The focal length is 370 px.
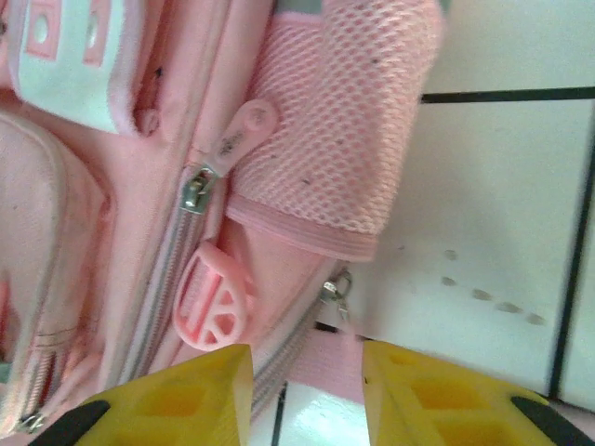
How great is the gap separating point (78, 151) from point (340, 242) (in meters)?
0.134

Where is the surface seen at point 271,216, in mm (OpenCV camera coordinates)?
(-9, -4, 120)

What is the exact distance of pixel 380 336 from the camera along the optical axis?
0.148 meters

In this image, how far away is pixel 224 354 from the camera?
83 mm

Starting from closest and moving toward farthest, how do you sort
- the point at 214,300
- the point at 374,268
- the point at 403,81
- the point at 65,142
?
the point at 403,81 < the point at 214,300 < the point at 374,268 < the point at 65,142

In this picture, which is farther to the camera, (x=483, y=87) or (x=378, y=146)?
(x=483, y=87)

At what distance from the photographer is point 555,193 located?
0.119 meters

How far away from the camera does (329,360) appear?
159 millimetres

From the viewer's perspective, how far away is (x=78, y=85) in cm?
15.4

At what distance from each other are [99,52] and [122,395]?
13.3 centimetres

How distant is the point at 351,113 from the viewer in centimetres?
10.8

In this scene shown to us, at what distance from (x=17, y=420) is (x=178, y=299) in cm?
9.3

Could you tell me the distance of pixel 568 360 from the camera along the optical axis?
11.6 centimetres

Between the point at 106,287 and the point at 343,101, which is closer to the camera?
the point at 343,101

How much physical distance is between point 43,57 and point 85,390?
0.518 ft

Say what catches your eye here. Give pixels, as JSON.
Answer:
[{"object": "mesh pocket", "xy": [344, 111]}]

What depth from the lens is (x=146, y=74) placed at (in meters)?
0.137

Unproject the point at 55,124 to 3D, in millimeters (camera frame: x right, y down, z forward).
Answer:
(-119, -50, 179)
